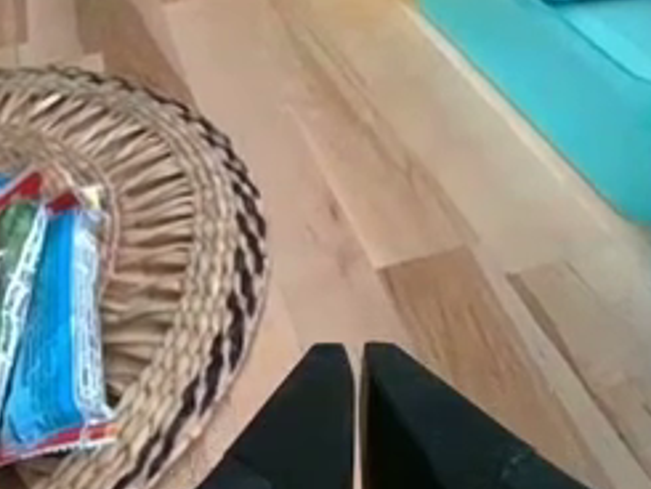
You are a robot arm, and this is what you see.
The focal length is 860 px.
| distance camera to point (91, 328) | 12.3 in |
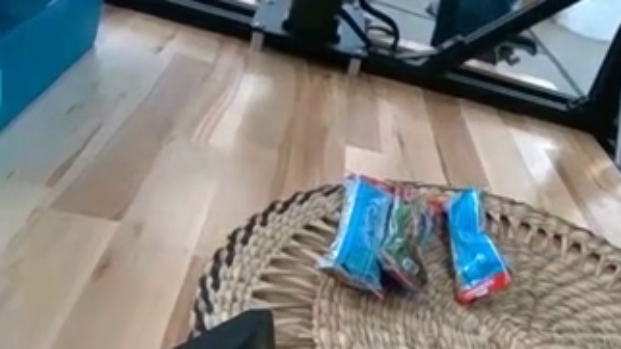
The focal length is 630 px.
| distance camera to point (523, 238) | 18.2 in |
